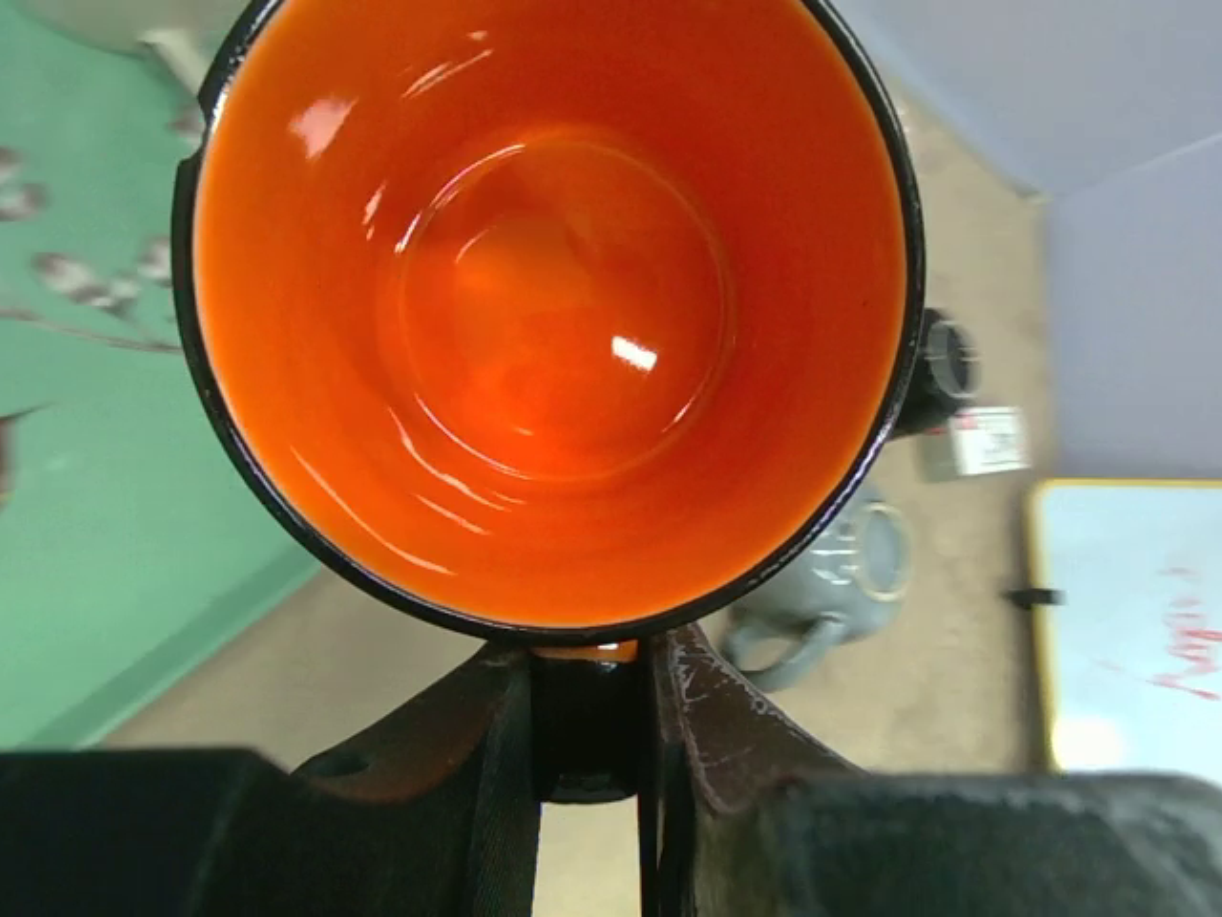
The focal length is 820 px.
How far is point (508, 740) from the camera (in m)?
0.082
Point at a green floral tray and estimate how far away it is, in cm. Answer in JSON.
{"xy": [60, 549], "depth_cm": 26.3}
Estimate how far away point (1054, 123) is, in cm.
81.6
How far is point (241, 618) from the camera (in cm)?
29.1
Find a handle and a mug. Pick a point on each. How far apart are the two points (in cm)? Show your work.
Handle: at (751, 631), depth: about 45.3 cm
Mug: at (548, 247), depth: about 13.3 cm
Gap in the image plane: about 14.5 cm
Depth gap = 45.3 - 13.3 = 32.0 cm
Straight-line distance = sqrt(gap in the image plane^2 + depth gap^2) = sqrt(14.5^2 + 32.0^2) = 35.1 cm
